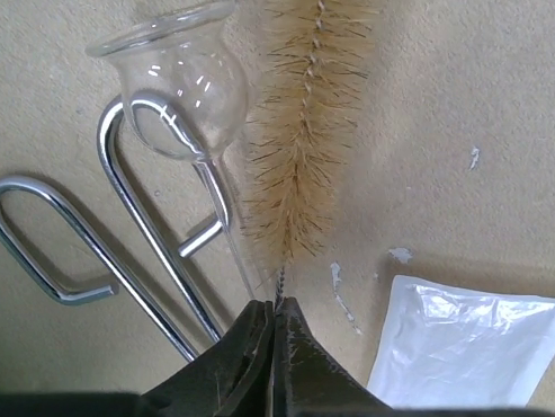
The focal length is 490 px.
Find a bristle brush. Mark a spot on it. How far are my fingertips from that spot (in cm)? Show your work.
Where the fingertips would meet: at (275, 309), depth ≈ 14.8 cm
Bristle brush: at (322, 3), depth ≈ 12.2 cm
Ahead = object depth − fingertip depth = 12.2 − 14.8 = -2.6 cm
Right of the fingertips ≈ 1.3 cm
Down from the fingertips ≈ -8.2 cm
Distance = √(ahead² + right² + down²) = √((-2.6)² + 1.3² + (-8.2)²) = 8.7 cm
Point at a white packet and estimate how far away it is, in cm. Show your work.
Position in the image: (471, 342)
Opposite edges: (380, 339), (550, 362)
Size in pixels = √((550 − 380)² + (362 − 339)²) = 172 px
Physical size ≈ 6.0 cm
Depth = focal length × physical size ÷ size in pixels = 490 × 6.0 ÷ 172 = 17.1 cm
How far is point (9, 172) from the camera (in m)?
0.149
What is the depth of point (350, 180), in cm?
14.3
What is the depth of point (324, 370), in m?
0.088
